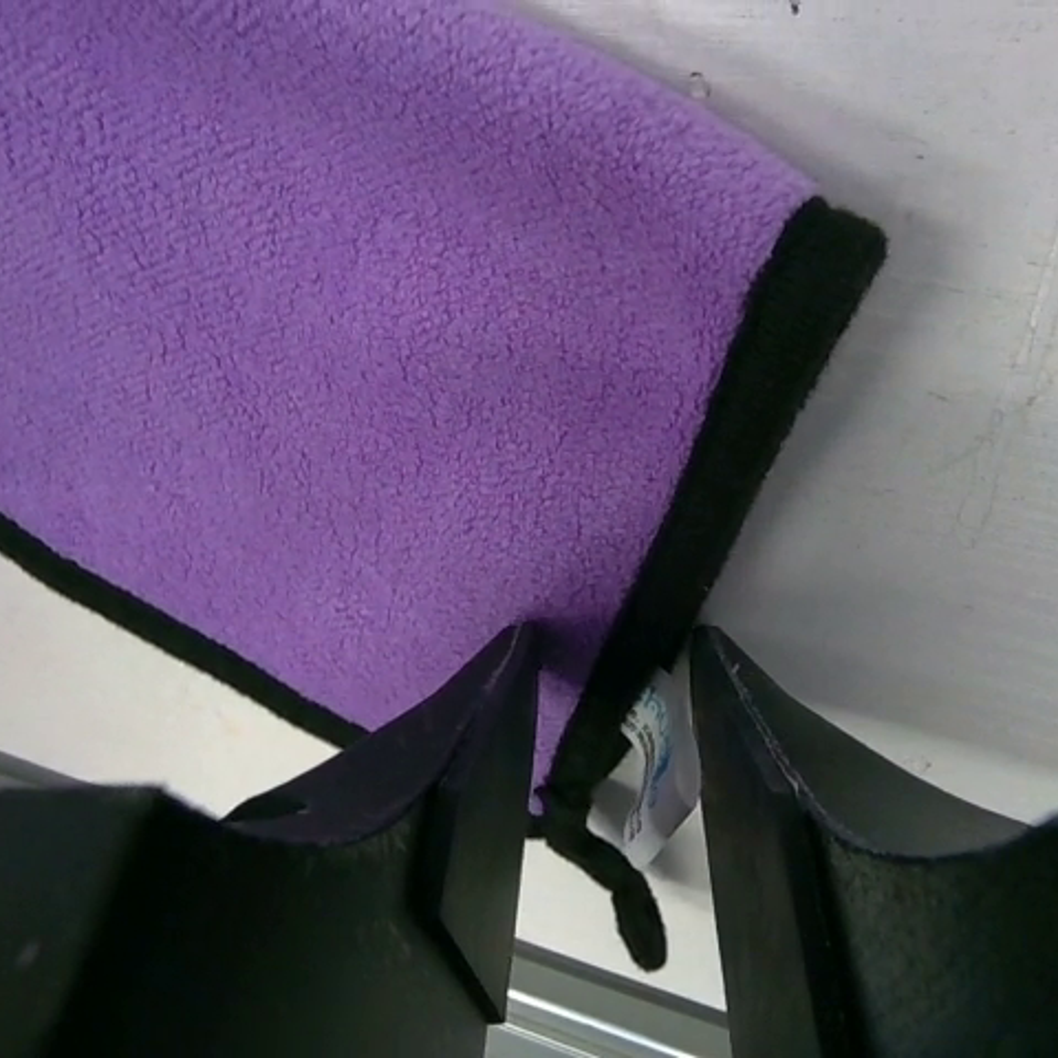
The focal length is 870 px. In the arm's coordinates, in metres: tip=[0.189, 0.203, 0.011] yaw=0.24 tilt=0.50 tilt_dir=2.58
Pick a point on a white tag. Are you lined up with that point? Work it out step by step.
White tag: pixel (655, 726)
Going straight down, the gripper lands at: (613, 647)
Gap right in the image: about 0.008 m
Gap up in the image: about -0.014 m
Image right, in the arm's axes = (cos(yaw), sin(yaw)) = (cos(0.24), sin(0.24)) = (0.971, 0.238)
Image up, in the arm's axes = (-sin(yaw), cos(yaw)) = (-0.238, 0.971)
Move = gap right * image right + gap up * image up = 0.008 * (0.971, 0.238) + (-0.014) * (-0.238, 0.971) = (0.011, -0.012) m
Target = tip + move = (0.189, 0.203) + (0.011, -0.012) = (0.200, 0.191) m
Length of the move = sqrt(0.011^2 + (-0.012)^2) = 0.016 m
Lined up (within 0.02 m)? 0.016 < 0.02, so yes
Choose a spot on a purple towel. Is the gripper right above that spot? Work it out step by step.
Purple towel: pixel (347, 336)
Going straight down, the gripper lands at: (613, 647)
Gap right in the image: about -0.045 m
Gap up in the image: about 0.050 m
Image right, in the arm's axes = (cos(yaw), sin(yaw)) = (cos(0.24), sin(0.24)) = (0.971, 0.238)
Image up, in the arm's axes = (-sin(yaw), cos(yaw)) = (-0.238, 0.971)
Move = gap right * image right + gap up * image up = -0.045 * (0.971, 0.238) + 0.050 * (-0.238, 0.971) = (-0.056, 0.038) m
Target = tip + move = (0.189, 0.203) + (-0.056, 0.038) = (0.133, 0.241) m
Length of the move = sqrt((-0.056)^2 + 0.038^2) = 0.068 m
Lined up (within 0.02 m)? 0.068 >= 0.02, so no
